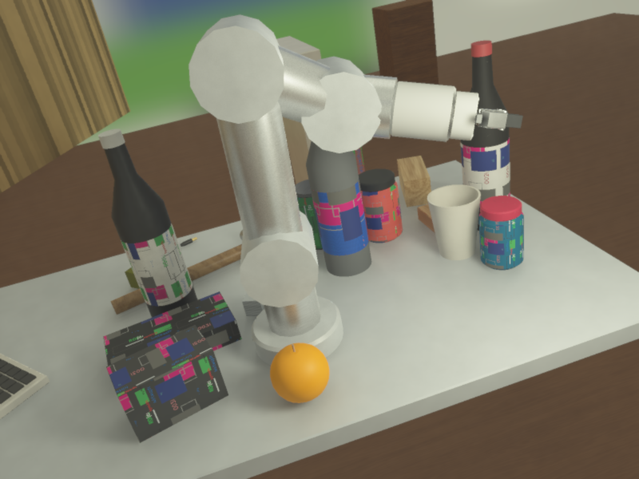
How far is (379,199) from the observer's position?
910 millimetres

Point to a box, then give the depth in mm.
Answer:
[168,382], 638 mm

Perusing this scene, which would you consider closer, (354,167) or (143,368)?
(143,368)

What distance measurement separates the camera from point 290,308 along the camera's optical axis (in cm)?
69.5

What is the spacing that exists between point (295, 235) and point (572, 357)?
0.369 meters

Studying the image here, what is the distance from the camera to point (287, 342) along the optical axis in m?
0.708

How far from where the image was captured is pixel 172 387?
64.4 cm

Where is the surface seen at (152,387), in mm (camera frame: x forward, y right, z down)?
(631, -191, 170)

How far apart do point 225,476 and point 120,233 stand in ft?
1.213

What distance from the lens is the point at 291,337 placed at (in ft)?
2.346

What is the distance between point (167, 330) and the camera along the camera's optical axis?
777mm

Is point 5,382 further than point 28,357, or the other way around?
point 28,357

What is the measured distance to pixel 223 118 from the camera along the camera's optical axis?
561 mm

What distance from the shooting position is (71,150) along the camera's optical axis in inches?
193.62

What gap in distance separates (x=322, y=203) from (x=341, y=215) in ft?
0.110

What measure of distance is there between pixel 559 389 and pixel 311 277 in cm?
122.4

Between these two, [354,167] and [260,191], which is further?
[354,167]

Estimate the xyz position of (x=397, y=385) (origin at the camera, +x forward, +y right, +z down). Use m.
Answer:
(0.654, 0.093, 0.175)

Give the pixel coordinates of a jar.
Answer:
(502, 232)
